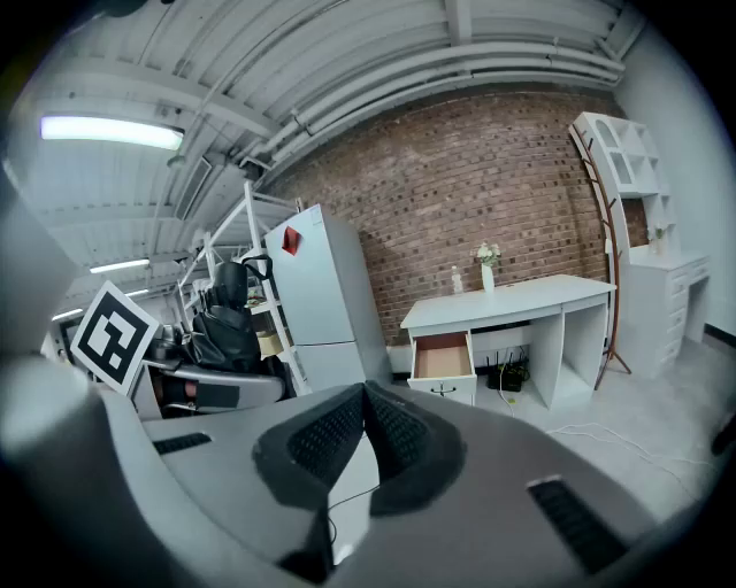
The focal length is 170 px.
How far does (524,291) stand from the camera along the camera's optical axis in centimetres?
81.9

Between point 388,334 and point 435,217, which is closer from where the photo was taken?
point 435,217

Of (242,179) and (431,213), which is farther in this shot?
(242,179)

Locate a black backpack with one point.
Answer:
(227, 322)

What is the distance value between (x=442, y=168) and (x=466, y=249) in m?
0.67

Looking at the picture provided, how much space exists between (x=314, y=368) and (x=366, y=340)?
41.0cm

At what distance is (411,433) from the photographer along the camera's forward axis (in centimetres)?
6.4

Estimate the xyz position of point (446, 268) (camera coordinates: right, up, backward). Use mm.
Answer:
(613, 204, -1246)

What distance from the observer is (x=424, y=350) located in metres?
0.96

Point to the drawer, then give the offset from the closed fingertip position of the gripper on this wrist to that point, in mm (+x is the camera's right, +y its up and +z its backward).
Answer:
(444, 355), offset (436, -283, -773)

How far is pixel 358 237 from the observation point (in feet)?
4.49

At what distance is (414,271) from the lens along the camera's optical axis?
4.406 ft

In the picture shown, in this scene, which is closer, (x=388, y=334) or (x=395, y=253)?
(x=395, y=253)

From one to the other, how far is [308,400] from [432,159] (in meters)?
1.61

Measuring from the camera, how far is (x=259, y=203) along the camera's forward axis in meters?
1.15

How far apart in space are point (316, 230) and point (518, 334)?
153.2 cm

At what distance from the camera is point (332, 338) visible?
1028mm

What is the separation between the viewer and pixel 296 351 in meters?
1.21

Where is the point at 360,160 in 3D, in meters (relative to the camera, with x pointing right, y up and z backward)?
(-0.055, 1.192, -1.300)
